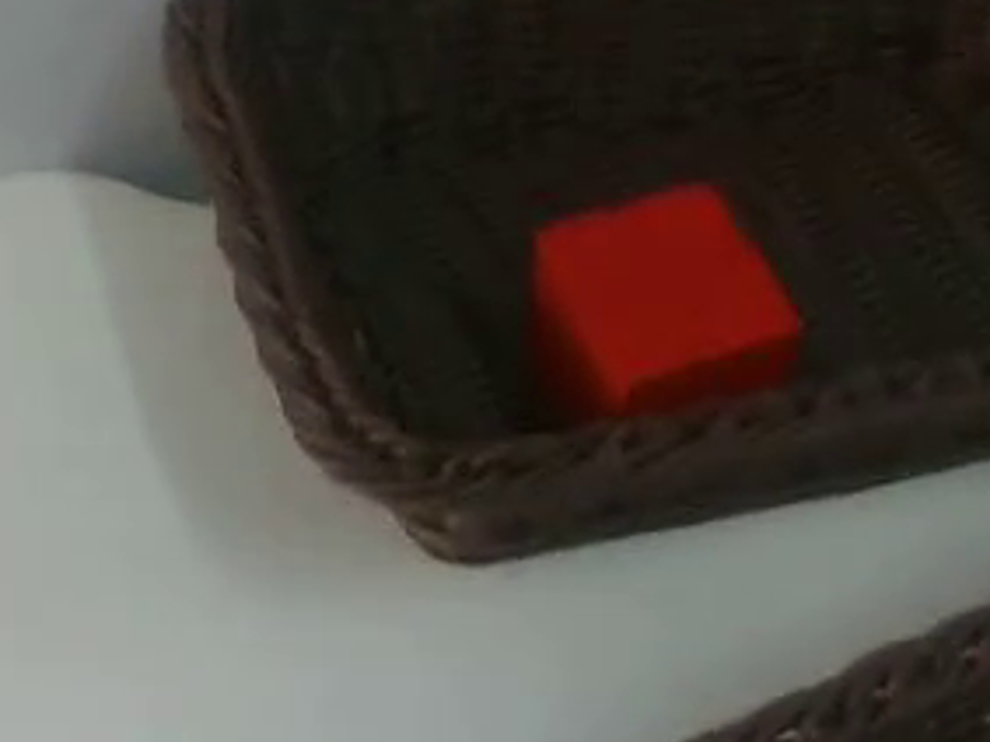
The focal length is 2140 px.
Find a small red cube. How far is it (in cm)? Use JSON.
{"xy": [659, 302], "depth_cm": 51.3}
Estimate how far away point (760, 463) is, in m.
0.491
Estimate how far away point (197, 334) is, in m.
0.580
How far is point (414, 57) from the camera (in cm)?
59.2
